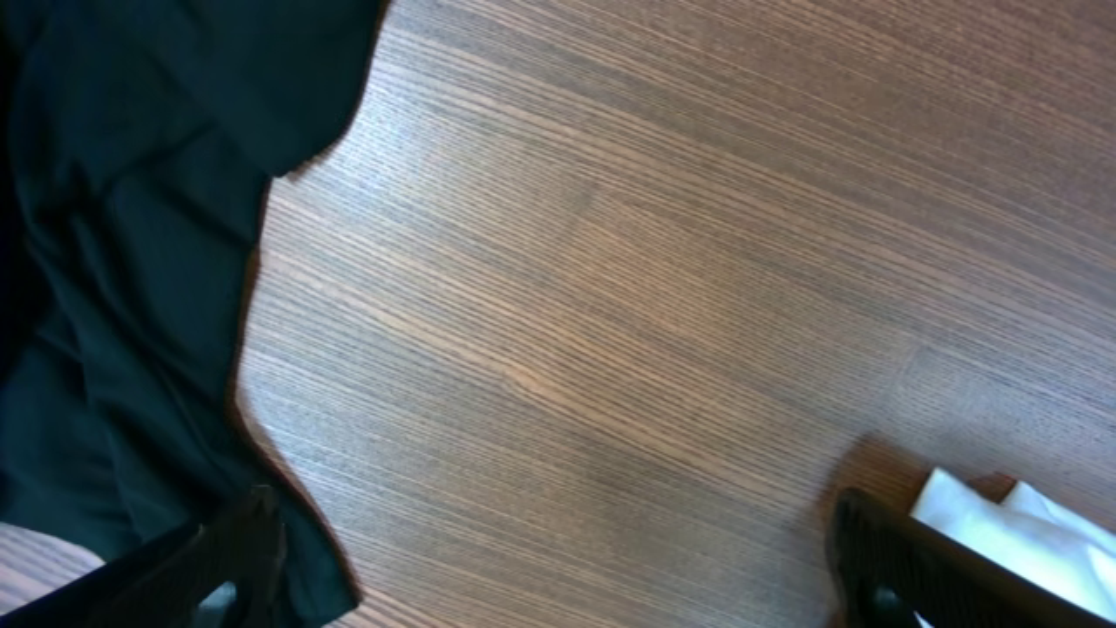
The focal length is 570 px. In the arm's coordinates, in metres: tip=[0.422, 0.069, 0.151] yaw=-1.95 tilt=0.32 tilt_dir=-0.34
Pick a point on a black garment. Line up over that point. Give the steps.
Black garment: at (180, 96)
Spot straight below the gripper: (561, 341)
Offset right in the picture ~ -0.158 m
Offset up in the picture ~ 0.103 m
Picture right, in the arm's axes = (cos(yaw), sin(yaw)) = (cos(-1.95), sin(-1.95)) = (-0.370, -0.929)
Picture up, in the arm's axes = (-sin(yaw), cos(yaw)) = (0.929, -0.370)
Move = offset right * picture right + offset up * picture up = -0.158 * (-0.370, -0.929) + 0.103 * (0.929, -0.370) = (0.154, 0.109) m
Goal = tip + move = (0.422, 0.069) + (0.154, 0.109) = (0.576, 0.178) m
Length of the move = sqrt(0.154**2 + 0.109**2) = 0.189 m
Already lined up (within 0.02 m)? 0.189 >= 0.02, so no
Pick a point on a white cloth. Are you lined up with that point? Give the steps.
White cloth: at (1024, 531)
Spot straight below the gripper: (561, 341)
Offset right in the picture ~ 0.223 m
Offset up in the picture ~ -0.091 m
Picture right, in the arm's axes = (cos(yaw), sin(yaw)) = (cos(-1.95), sin(-1.95)) = (-0.370, -0.929)
Picture up, in the arm's axes = (-sin(yaw), cos(yaw)) = (0.929, -0.370)
Move = offset right * picture right + offset up * picture up = 0.223 * (-0.370, -0.929) + (-0.091) * (0.929, -0.370) = (-0.167, -0.173) m
Goal = tip + move = (0.422, 0.069) + (-0.167, -0.173) = (0.255, -0.104) m
Length of the move = sqrt((-0.167)**2 + (-0.173)**2) = 0.240 m
Lined up (within 0.02 m)? 0.240 >= 0.02, so no
